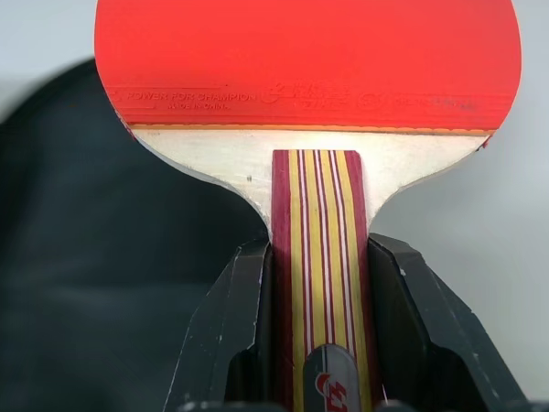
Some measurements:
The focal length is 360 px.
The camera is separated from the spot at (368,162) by 4.0in.
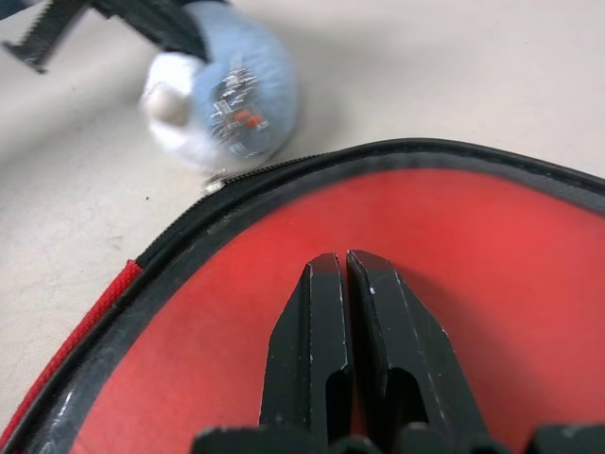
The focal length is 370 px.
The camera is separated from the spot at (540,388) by 3.4in.
